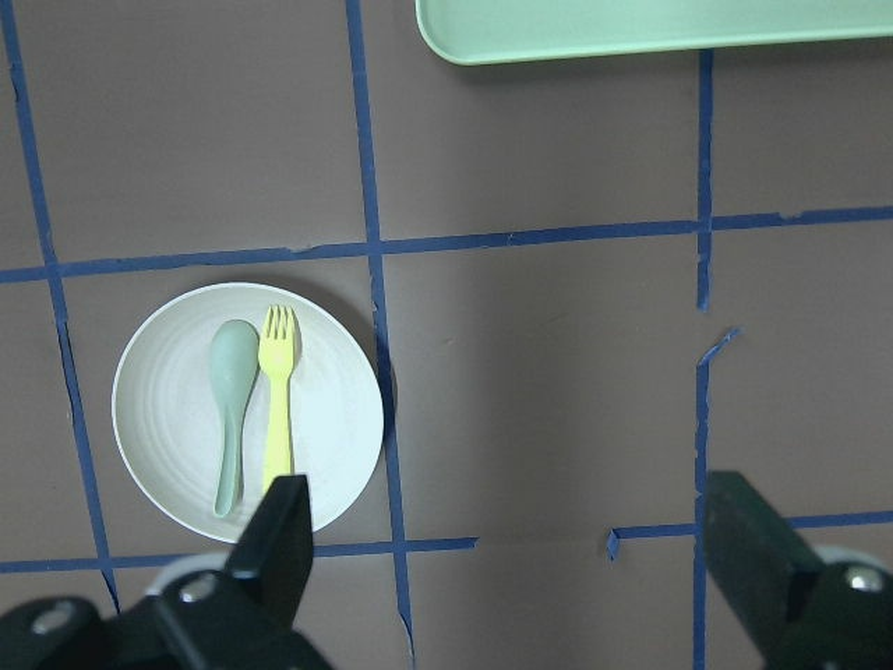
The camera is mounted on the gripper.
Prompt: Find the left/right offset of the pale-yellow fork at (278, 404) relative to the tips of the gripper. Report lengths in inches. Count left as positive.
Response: +6.0

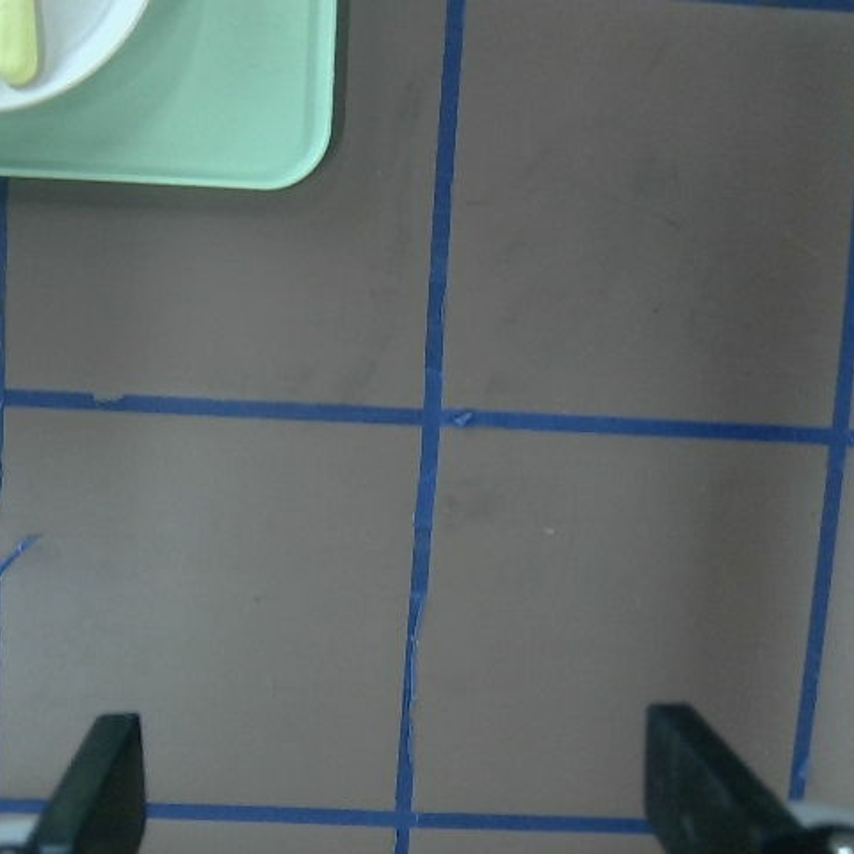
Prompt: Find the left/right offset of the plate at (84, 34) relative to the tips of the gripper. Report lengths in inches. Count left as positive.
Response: +5.6

